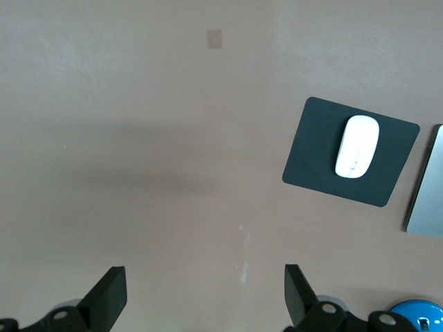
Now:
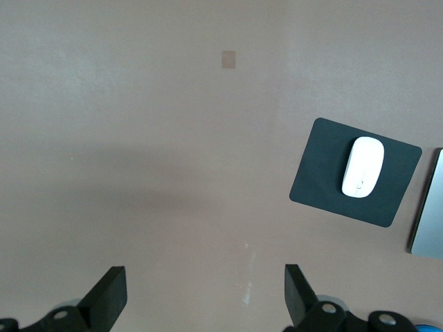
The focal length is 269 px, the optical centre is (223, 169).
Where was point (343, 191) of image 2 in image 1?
[337, 172]
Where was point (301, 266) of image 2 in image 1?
[296, 247]
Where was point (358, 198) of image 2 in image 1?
[352, 178]
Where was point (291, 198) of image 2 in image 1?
[284, 180]
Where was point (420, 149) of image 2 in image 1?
[418, 126]
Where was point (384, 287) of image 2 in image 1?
[379, 265]
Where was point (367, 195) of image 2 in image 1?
[361, 175]
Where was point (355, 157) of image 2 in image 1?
[349, 137]
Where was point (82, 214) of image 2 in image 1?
[79, 201]
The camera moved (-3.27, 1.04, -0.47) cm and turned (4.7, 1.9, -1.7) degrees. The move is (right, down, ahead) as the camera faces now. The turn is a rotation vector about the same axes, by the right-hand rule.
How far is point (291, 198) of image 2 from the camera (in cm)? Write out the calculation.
Match in image 1: (284, 180)
Lens distortion: small
Without the rotation = (284, 180) rotated by (-4.7, -1.9, 1.7) degrees = (274, 204)
Shift in x = 274 − 291 = -17 px
Pixels from centre = 274 − 223 = 51 px
Depth = (focal length × move right − pixels from centre × move ahead) ÷ shift = (269 × (-3.27) − 51 × (-0.47)) ÷ (-17) = (-879.63 − (-23.97)) ÷ (-17) = -855.66 ÷ (-17) = 50.3 cm
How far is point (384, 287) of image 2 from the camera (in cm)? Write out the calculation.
Match in image 1: (379, 265)
Lens distortion: small
Without the rotation = (379, 265) rotated by (-4.7, -1.9, 1.7) degrees = (369, 293)
Shift in x = 369 − 384 = -15 px
Pixels from centre = 369 − 223 = 146 px
Depth = (focal length × move right − pixels from centre × move ahead) ÷ shift = (269 × (-3.27) − 146 × (-0.47)) ÷ (-15) = (-879.63 − (-68.62)) ÷ (-15) = -811.01 ÷ (-15) = 54.1 cm
